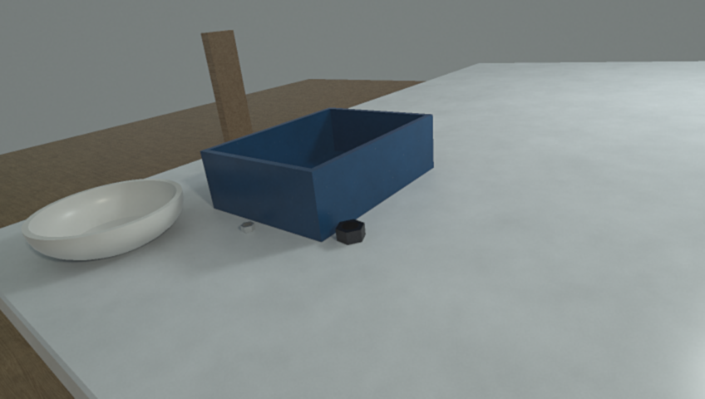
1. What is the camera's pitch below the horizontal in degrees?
23°
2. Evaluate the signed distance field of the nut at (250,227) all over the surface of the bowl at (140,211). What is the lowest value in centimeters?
5.1 cm
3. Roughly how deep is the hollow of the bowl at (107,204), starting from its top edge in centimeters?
2.7 cm
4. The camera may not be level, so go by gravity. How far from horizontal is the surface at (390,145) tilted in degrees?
90°
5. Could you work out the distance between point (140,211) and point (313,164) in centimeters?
17.6 cm
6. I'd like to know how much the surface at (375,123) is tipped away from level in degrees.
90°
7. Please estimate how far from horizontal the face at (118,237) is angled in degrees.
80°
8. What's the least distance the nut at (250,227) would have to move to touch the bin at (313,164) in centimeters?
0.8 cm
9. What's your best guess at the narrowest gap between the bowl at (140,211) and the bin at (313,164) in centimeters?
2.3 cm
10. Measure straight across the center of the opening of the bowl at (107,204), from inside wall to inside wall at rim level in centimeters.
10.6 cm
